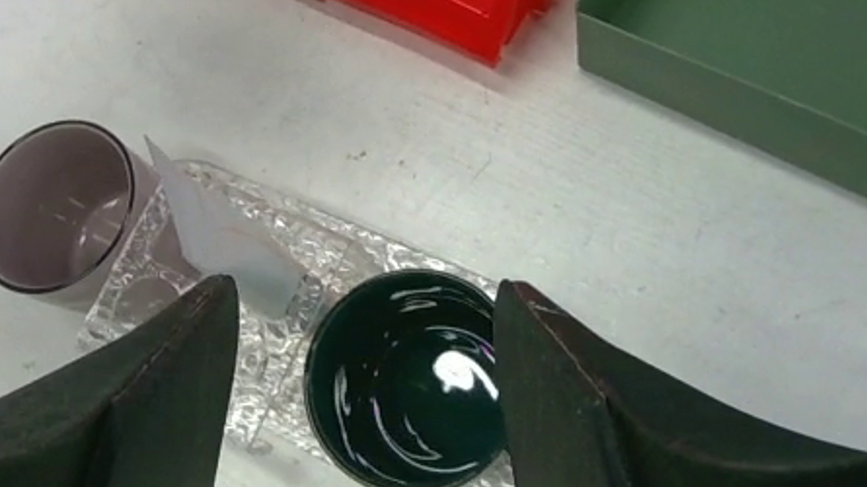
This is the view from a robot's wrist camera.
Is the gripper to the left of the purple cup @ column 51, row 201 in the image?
No.
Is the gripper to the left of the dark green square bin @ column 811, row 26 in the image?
Yes.
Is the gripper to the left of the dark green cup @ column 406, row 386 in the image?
Yes.
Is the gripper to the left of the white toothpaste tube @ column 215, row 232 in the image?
No.
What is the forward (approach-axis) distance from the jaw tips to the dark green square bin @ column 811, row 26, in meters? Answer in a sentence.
Looking down the gripper's axis, the fingertips are behind the dark green square bin @ column 811, row 26 by 0.244m.
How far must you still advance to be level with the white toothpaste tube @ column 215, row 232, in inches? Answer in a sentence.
Measured along the approach axis, the fingertips are short of the white toothpaste tube @ column 215, row 232 by 3.4in.
